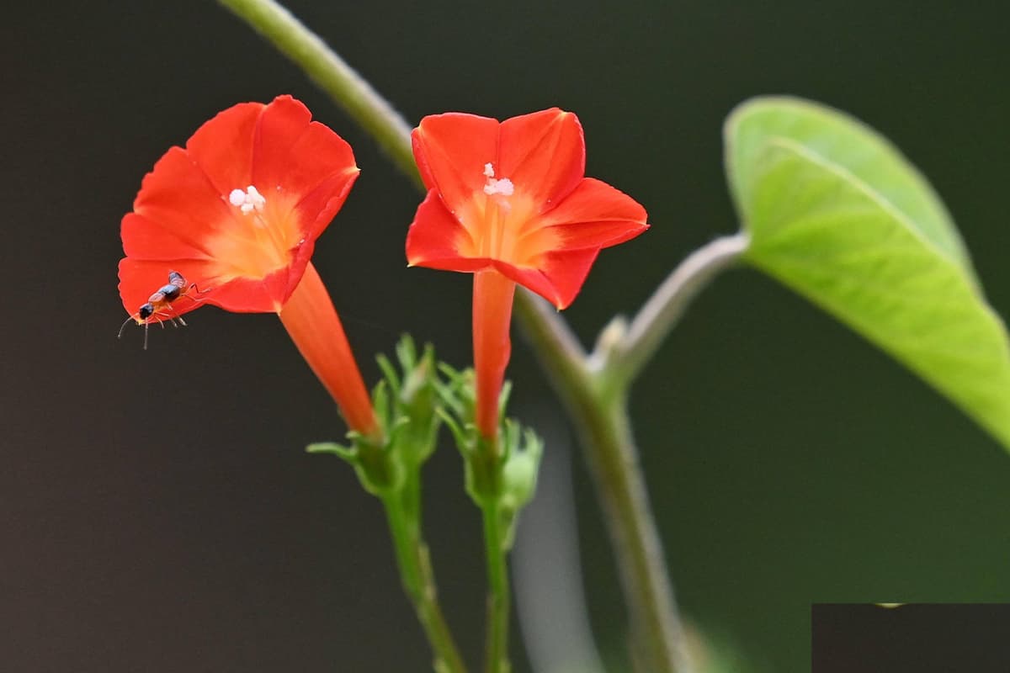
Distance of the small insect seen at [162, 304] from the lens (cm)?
The depth is 13.4cm.
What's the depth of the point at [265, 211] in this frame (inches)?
5.4in or so.
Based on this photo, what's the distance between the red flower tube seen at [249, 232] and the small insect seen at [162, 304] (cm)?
That's roughly 1.1cm.
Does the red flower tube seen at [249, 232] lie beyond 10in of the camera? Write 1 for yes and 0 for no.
0
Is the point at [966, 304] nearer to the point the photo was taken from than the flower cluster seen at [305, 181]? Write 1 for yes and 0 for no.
0
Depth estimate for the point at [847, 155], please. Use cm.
Close to 20.2cm.
